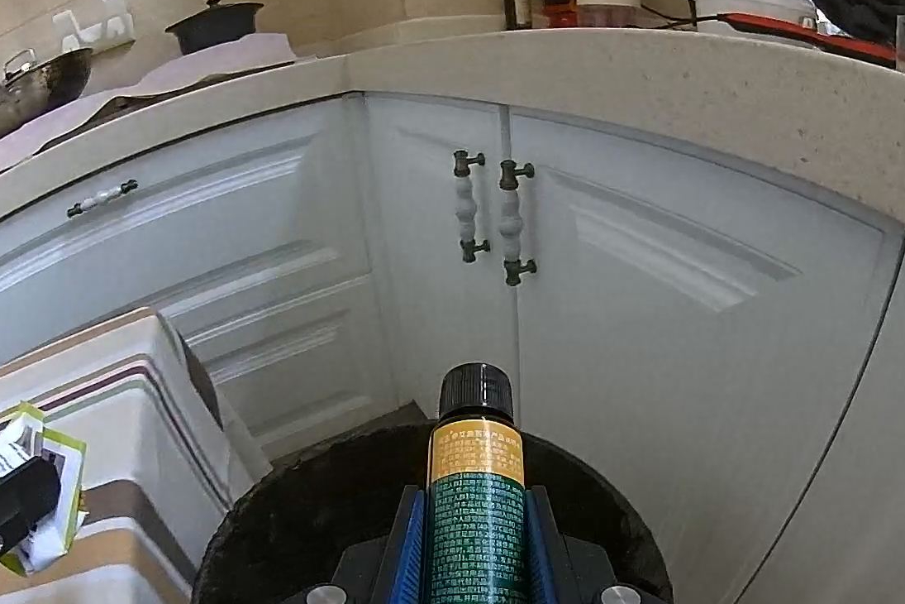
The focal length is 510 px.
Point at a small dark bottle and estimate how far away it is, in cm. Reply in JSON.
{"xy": [476, 584], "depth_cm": 9.5}
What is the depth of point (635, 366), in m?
0.389
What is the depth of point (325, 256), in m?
0.807
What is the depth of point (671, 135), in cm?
24.0
